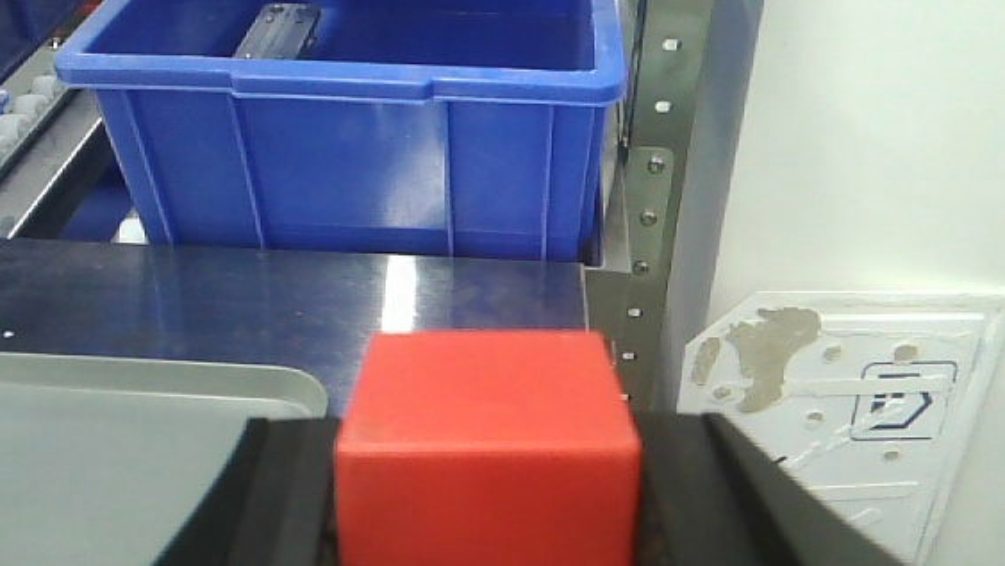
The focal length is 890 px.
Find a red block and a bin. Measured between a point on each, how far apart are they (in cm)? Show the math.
Red block: pixel (490, 443), depth ≈ 8.9 cm
Bin: pixel (434, 124), depth ≈ 55.1 cm
Difference in the image plane ≈ 9.6 cm
Depth difference = 55.1 − 8.9 = 46.2 cm
Total distance = √(difference in the image plane² + depth difference²) = √(9.6² + 46.2²) = 47.2 cm
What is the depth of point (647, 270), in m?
0.763
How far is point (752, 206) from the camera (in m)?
0.811
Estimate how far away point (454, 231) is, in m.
0.604
